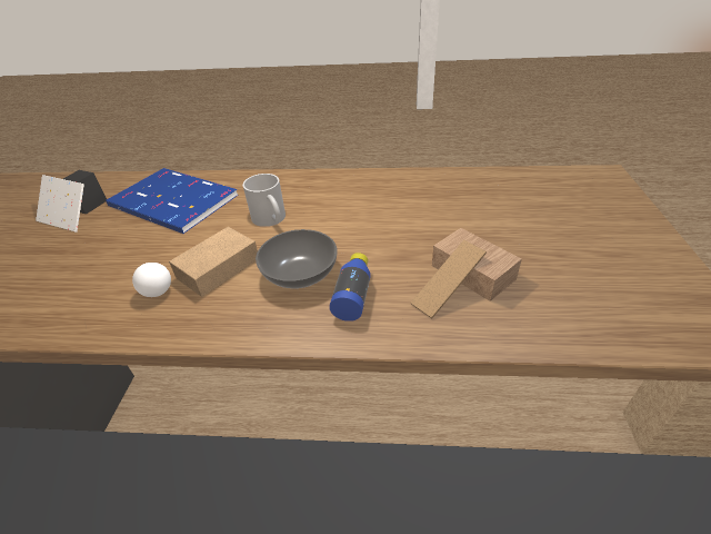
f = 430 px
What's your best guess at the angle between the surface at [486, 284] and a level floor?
90 degrees.
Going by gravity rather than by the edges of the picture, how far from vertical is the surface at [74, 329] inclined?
90 degrees.
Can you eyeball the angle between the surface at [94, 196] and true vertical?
0 degrees.
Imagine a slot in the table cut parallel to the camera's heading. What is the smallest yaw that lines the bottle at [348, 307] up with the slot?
13 degrees.
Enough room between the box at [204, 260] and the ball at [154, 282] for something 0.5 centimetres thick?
Yes.
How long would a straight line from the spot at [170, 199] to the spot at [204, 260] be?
28.6 centimetres.
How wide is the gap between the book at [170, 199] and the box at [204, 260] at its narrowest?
10.7 centimetres.
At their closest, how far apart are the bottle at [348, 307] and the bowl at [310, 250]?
1.3 centimetres.
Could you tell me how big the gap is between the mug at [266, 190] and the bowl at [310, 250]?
6.0 centimetres.
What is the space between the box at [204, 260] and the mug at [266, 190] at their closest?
6.7 centimetres.
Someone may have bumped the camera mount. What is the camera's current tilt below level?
41 degrees.
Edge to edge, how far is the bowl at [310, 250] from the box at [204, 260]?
2.4 centimetres.
